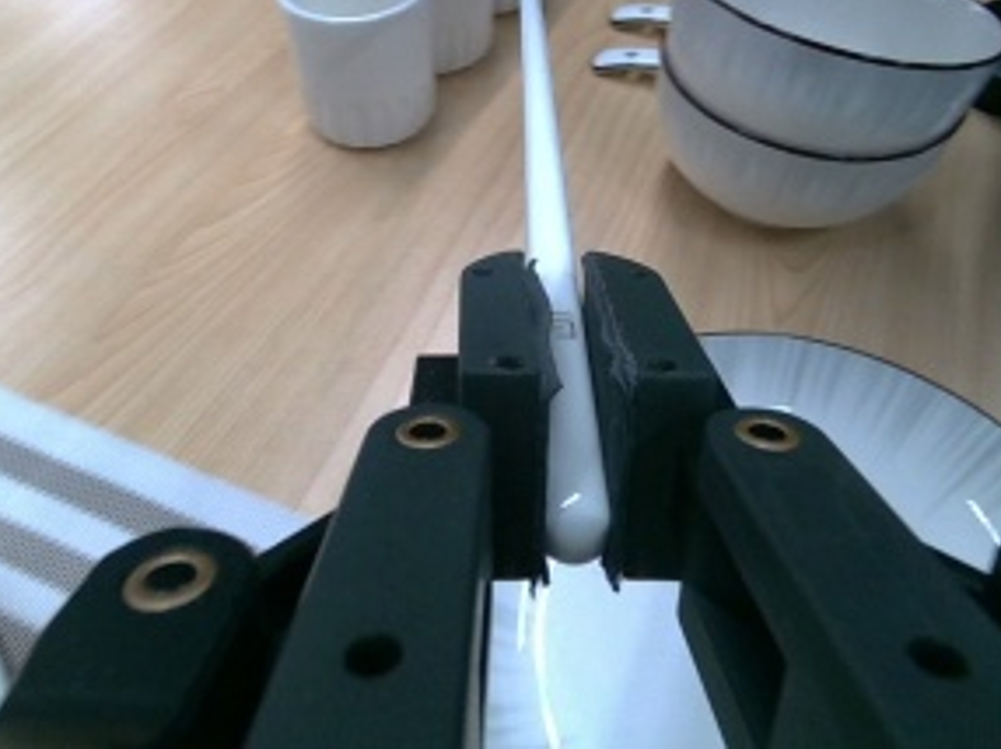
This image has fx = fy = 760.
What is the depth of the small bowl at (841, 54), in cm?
24.3
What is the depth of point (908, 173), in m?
0.267
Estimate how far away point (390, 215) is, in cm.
32.2
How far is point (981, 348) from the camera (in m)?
0.285
